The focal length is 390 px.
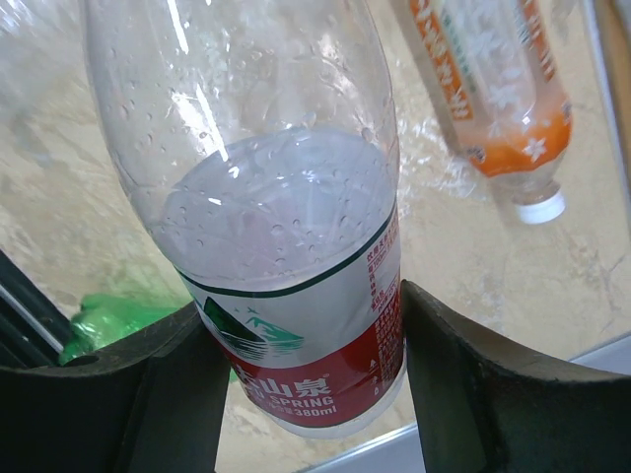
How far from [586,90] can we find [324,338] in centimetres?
29.1

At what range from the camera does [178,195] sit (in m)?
0.074

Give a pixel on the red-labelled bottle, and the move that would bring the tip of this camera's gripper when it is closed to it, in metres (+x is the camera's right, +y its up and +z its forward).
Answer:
(286, 246), offset (-0.006, 0.017, -0.074)

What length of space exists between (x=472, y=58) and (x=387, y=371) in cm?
17.9

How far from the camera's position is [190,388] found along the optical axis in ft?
0.311

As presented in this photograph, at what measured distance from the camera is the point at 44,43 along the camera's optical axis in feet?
0.817

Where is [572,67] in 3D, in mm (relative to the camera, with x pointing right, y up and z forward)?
(173, 121, 265)

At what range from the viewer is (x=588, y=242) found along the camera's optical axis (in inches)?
12.50

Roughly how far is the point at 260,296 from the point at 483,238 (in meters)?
0.275

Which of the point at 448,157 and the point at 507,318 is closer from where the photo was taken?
the point at 448,157

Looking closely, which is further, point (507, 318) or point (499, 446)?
point (507, 318)

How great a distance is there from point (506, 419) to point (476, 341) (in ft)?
0.086

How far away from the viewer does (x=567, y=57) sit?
26.3 centimetres

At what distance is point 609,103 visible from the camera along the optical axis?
0.895 feet

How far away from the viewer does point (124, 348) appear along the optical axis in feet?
0.274

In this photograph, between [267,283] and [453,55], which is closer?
[267,283]

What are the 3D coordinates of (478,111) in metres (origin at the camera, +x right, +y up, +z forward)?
(0.090, 0.076, 0.224)

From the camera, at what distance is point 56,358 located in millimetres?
344
